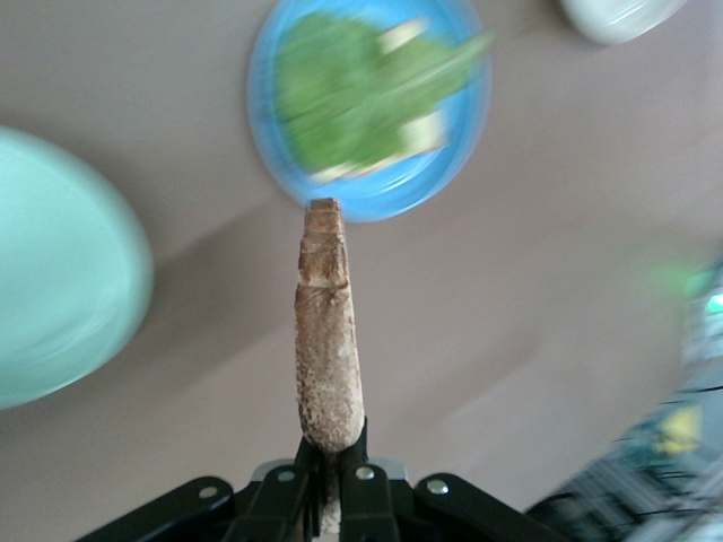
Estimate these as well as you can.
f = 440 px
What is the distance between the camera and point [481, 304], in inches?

20.6 in.

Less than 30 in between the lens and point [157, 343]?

Yes.

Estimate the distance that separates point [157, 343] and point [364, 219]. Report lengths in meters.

0.216 m.

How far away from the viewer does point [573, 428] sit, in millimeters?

715 mm.

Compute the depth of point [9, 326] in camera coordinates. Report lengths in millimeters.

321 mm.

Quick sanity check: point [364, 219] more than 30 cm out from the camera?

Yes.

